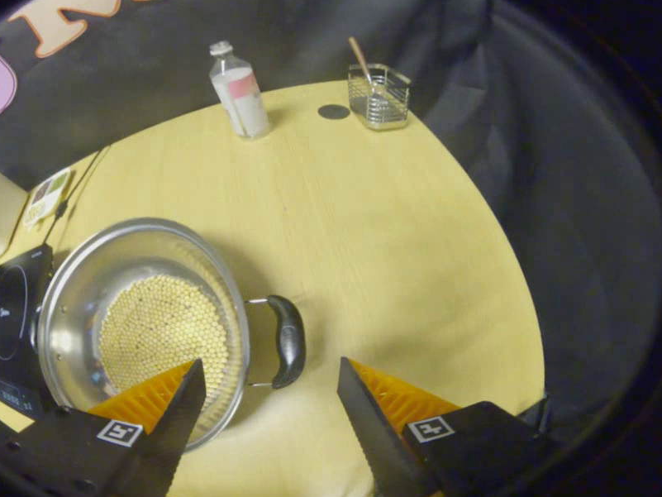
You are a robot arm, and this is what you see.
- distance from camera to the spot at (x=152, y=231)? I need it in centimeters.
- 22.9 cm
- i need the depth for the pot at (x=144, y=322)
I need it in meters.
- 0.249 m
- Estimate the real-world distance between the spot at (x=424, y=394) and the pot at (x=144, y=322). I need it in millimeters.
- 306 mm
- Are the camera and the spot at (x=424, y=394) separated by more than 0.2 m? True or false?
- false
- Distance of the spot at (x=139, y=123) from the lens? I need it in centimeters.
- 42.5 cm
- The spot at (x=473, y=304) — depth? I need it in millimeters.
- 268 mm
